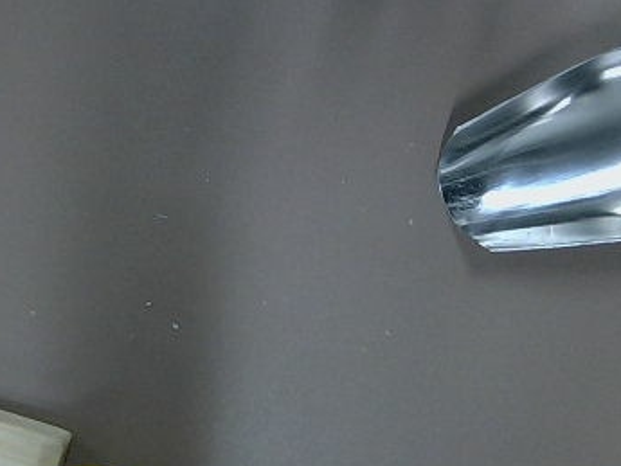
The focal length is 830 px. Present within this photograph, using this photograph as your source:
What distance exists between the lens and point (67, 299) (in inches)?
18.19

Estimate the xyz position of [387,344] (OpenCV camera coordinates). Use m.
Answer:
(0.043, 0.062, 0.468)

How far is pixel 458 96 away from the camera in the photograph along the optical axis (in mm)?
459

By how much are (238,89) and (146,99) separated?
0.168 feet

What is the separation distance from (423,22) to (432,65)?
0.024 meters

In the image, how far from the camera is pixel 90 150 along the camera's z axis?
45.6 cm

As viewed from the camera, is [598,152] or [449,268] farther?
[449,268]

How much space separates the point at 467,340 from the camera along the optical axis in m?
0.469

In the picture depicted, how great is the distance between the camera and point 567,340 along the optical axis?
471mm

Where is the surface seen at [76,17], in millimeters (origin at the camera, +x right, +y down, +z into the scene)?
(-129, -119, 451)

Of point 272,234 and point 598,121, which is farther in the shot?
point 272,234

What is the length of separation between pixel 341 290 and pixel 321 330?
2.5 cm

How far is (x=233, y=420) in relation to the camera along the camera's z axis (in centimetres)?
46.9

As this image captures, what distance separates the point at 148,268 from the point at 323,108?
0.432 ft

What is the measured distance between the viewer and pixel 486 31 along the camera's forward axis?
1.499ft

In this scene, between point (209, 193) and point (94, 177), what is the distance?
65mm

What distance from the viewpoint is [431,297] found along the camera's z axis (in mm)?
467

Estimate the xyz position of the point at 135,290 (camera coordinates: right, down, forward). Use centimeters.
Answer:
(-9.7, 3.2, 46.3)

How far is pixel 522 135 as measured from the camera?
0.437 meters

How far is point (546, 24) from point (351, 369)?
21.9 centimetres
